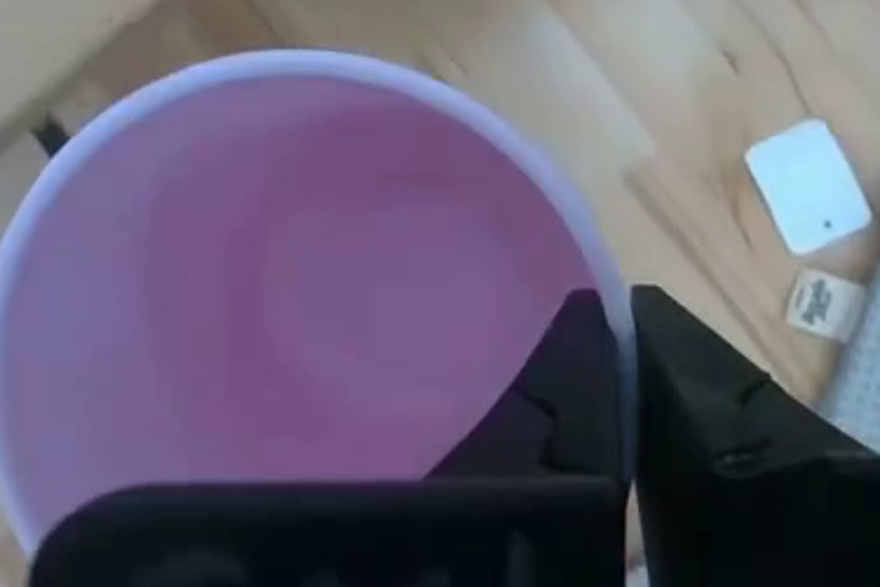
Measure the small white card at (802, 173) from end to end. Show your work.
Physical span ≈ 4.9 cm
Opposite edges: (782, 132), (834, 240)
Span in pixels = √((834 - 782)² + (240 - 132)²) = 120 px
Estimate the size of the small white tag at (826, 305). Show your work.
Physical span ≈ 2.8 cm
Opposite edges: (791, 293), (860, 317)
Span in pixels = √((860 - 791)² + (317 - 293)²) = 73 px
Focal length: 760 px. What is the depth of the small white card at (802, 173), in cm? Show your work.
Depth = focal length · physical span / span in pixels = 760 · 4.9 / 120 = 31.0 cm
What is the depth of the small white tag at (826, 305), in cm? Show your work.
Depth = focal length · physical span / span in pixels = 760 · 2.8 / 73 = 29.2 cm
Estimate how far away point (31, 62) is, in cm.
18.0
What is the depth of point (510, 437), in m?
0.064
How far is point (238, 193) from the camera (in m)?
0.129
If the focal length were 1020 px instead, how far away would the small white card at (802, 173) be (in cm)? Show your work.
Depth = focal length · physical span / span in pixels = 1020 · 4.9 / 120 = 41.6 cm
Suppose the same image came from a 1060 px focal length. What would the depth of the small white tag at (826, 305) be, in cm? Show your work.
Depth = focal length · physical span / span in pixels = 1060 · 2.8 / 73 = 40.7 cm
